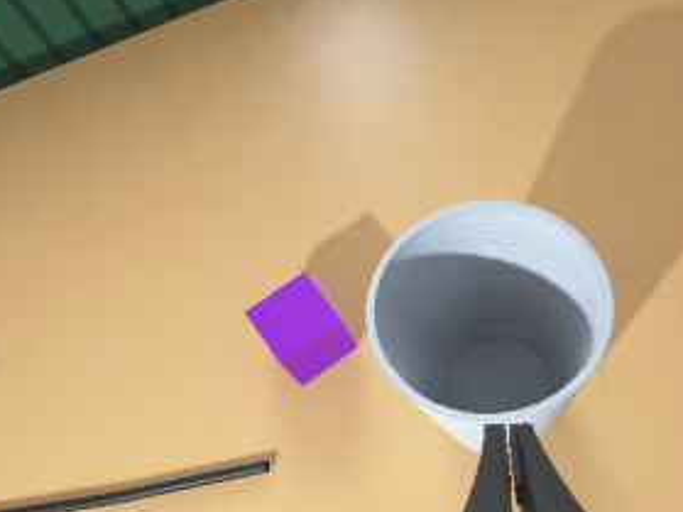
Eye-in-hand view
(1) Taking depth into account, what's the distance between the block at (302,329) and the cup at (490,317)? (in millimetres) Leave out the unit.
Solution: 93
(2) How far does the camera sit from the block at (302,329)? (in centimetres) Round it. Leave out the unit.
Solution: 31
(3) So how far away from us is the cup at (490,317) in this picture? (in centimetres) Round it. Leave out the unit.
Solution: 30
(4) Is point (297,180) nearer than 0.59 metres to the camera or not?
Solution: yes
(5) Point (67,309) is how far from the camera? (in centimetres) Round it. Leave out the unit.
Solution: 40
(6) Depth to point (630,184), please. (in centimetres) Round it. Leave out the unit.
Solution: 35
